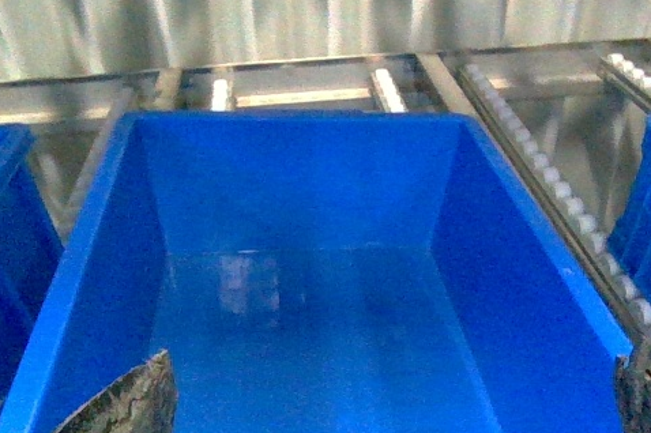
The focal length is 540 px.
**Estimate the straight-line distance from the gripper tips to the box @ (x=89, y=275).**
33.6 cm.

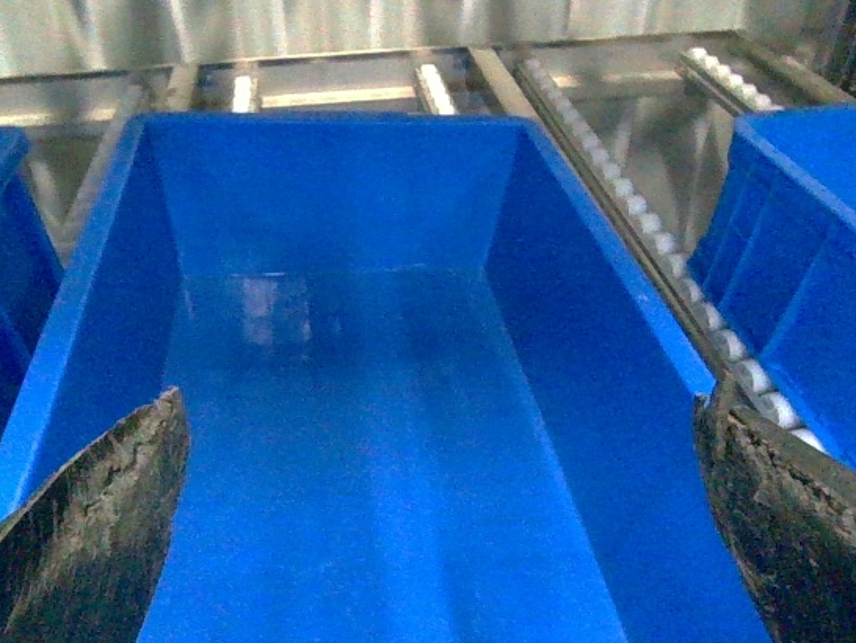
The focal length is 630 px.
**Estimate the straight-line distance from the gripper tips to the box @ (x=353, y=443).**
40.8 cm.

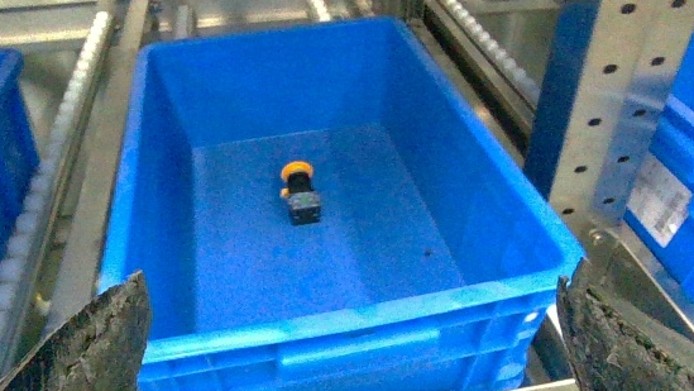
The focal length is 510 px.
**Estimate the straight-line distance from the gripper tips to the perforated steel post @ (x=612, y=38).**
36.4 cm.

